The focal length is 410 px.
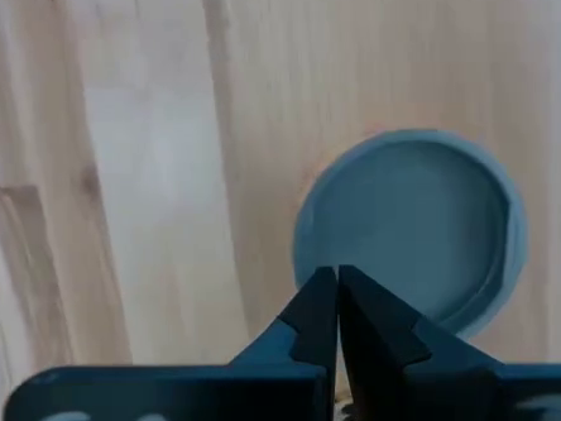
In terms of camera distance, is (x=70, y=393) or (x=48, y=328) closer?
(x=70, y=393)

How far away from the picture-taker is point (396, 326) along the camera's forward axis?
70mm

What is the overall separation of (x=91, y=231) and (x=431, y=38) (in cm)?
27.0

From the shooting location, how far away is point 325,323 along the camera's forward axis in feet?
0.240

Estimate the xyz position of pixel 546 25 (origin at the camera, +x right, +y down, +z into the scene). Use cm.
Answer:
(17.8, -12.3, 26.4)

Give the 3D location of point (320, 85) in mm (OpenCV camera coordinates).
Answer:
(27, -84, 275)

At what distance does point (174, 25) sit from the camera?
0.889 ft

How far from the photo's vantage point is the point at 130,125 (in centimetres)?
28.3

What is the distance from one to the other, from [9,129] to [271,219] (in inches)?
7.43

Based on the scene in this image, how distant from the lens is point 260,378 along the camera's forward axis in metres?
0.035

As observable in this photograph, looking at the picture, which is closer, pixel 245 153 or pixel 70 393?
pixel 70 393

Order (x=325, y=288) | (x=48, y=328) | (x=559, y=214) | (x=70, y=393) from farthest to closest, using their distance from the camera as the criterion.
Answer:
1. (x=48, y=328)
2. (x=559, y=214)
3. (x=325, y=288)
4. (x=70, y=393)

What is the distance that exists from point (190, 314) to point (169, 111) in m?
0.146

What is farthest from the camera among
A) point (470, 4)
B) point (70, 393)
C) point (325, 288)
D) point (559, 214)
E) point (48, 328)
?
point (48, 328)

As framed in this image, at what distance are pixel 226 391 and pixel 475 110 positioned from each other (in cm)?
28.9

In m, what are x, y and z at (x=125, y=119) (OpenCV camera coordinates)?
(-0.105, -0.062, 0.282)

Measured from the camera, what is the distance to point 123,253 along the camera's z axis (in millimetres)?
299

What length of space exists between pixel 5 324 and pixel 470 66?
0.382m

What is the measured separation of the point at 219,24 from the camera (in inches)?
10.63

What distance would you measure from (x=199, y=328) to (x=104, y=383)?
0.936 feet

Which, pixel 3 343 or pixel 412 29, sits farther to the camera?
pixel 3 343

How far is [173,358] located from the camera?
0.313m

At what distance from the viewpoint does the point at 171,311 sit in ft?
1.005
